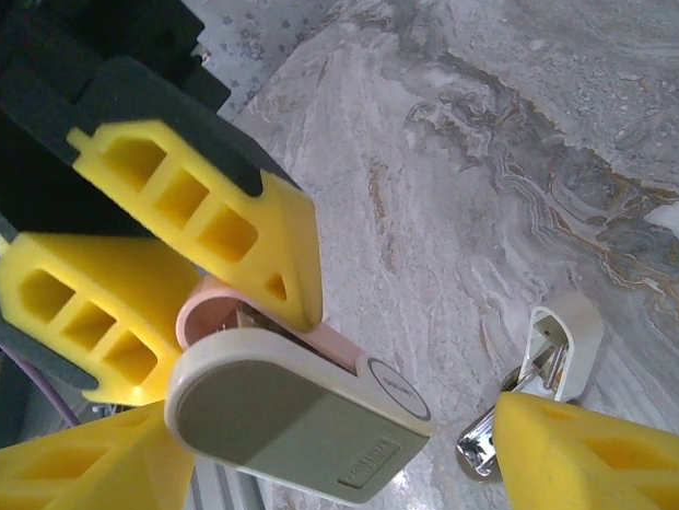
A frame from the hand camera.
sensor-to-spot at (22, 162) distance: 10.2 centimeters
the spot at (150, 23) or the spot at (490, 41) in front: the spot at (150, 23)
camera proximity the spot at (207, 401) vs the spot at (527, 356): the spot at (207, 401)
